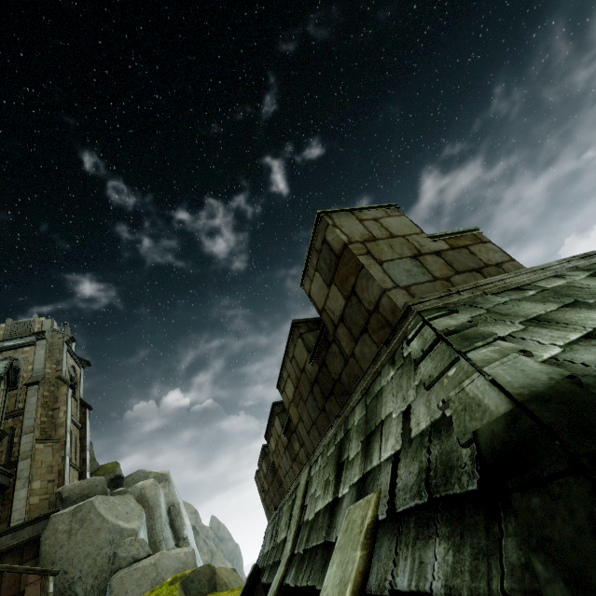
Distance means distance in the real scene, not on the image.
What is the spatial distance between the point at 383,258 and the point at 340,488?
8.53 feet

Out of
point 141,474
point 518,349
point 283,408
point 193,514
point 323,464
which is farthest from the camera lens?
point 193,514

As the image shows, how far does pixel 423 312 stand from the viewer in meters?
2.39

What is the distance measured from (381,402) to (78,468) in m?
29.5

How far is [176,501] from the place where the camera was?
25.0m

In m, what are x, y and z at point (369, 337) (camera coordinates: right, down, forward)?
(0.83, 0.45, 3.43)

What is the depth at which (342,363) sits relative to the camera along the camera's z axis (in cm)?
418

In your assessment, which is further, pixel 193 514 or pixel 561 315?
pixel 193 514

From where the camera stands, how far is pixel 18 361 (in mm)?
23431

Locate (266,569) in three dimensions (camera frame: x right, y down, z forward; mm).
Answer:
(-813, 7019, 7707)

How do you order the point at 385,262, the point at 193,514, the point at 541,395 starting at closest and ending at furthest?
1. the point at 541,395
2. the point at 385,262
3. the point at 193,514

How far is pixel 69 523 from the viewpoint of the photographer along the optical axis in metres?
16.4

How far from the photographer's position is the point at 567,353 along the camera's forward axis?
1.56 meters

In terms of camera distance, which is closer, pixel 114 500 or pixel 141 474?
pixel 114 500

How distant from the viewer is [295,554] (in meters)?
4.59

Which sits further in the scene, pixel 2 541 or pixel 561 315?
pixel 2 541

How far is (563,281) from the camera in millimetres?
2881

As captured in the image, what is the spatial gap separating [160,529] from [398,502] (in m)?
26.3

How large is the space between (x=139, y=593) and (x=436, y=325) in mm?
20726

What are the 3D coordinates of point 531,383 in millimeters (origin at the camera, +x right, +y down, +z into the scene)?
(969, 356, 1238)

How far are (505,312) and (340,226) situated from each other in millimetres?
2094

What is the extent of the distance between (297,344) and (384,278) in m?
2.84

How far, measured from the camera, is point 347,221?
3.88 meters
